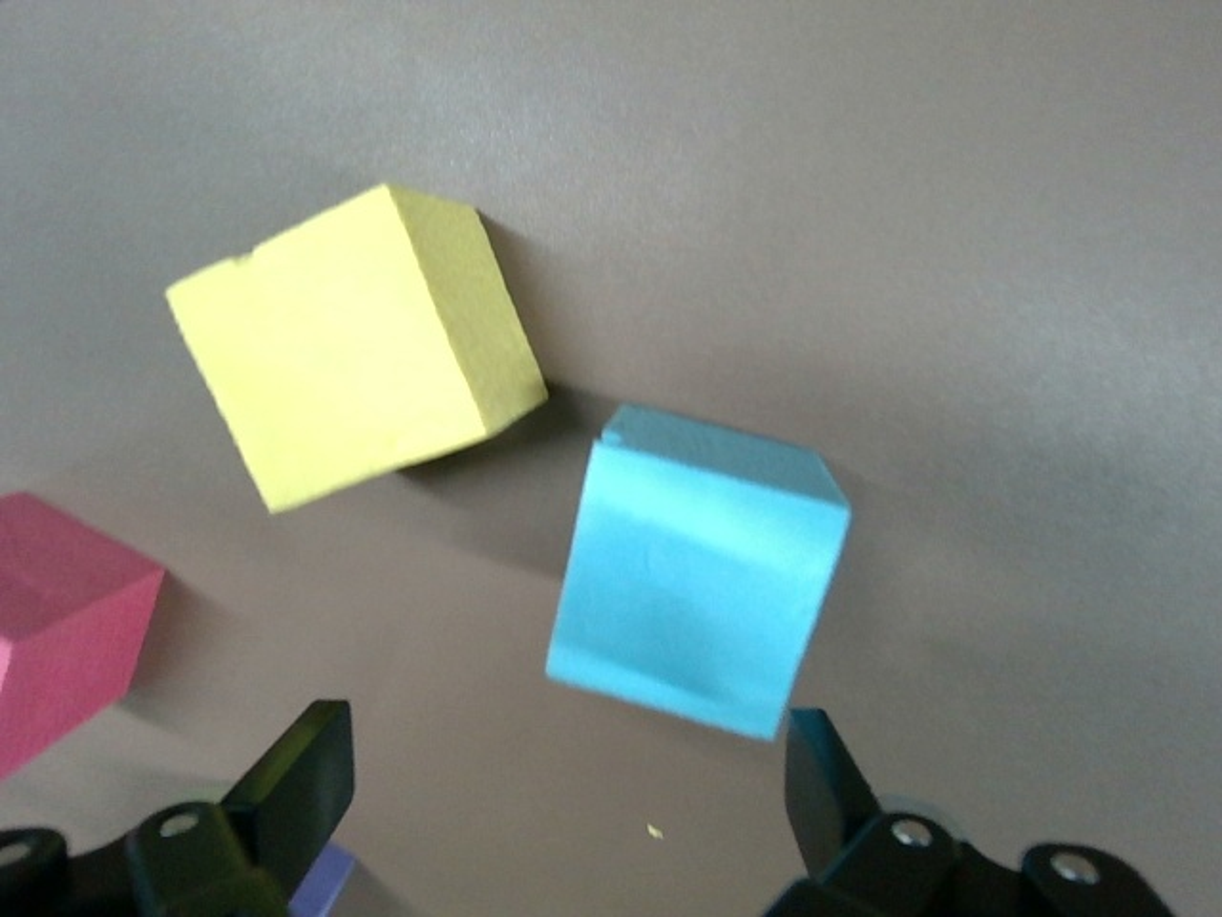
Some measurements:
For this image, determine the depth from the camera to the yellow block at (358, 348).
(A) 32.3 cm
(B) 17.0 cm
(B)
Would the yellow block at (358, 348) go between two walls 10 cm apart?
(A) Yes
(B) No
(A)
